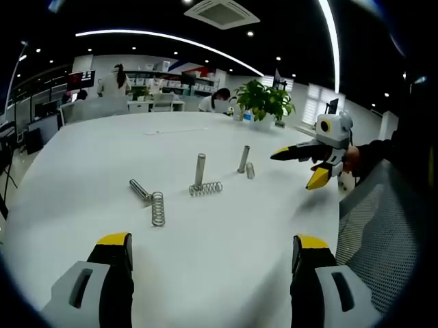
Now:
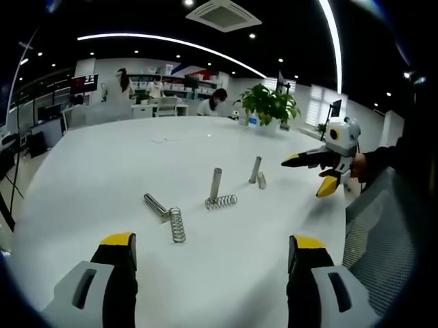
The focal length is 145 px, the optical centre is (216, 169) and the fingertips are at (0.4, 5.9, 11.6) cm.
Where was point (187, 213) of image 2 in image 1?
[169, 198]
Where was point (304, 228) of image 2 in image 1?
[295, 220]
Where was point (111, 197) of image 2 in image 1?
[99, 184]
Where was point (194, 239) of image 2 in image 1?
[175, 223]
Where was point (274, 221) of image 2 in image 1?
[261, 210]
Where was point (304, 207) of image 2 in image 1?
[294, 199]
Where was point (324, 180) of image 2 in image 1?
[315, 172]
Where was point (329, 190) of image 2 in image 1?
[320, 183]
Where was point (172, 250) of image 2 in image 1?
[151, 234]
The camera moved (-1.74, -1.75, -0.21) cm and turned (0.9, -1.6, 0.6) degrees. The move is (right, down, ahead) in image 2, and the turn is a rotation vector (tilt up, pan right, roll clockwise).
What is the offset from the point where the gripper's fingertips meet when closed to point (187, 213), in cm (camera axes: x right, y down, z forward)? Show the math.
Same point in image 1: (169, 198)
Lens distortion: small
With the camera's turn undone = (169, 198) rotated by (-0.9, 1.6, -0.6) degrees = (174, 201)
Shift in x = 174 − 187 = -13 px
Pixels from centre = 174 − 216 = -42 px
Depth = (focal length × move right − pixels from centre × move ahead) / shift = (145 × (-1.74) − (-42) × (-0.21)) / (-13) = (-252.3 − 8.82) / (-13) = -261.12 / (-13) = 20.1 cm
Right of the camera ≈ -4.2 cm
Down from the camera ≈ 6.4 cm
From the fingertips = (right, down, depth) − fingertips = (-4.2, 6.4, 20.1) − (0.4, 5.9, 11.6) = (-4.6, 0.5, 8.5) cm
Between the fingers? no
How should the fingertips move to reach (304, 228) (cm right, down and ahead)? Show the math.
Same point in image 1: (295, 220)
Lens distortion: too large to triangulate
Depth ≈ 19.4 cm
Right of the camera ≈ 14.5 cm
Down from the camera ≈ 9.8 cm
From the fingertips = (right, down, depth) − fingertips = (14.5, 9.8, 19.4) − (0.4, 5.9, 11.6) = (14.1, 3.9, 7.8) cm
Between the fingers? no
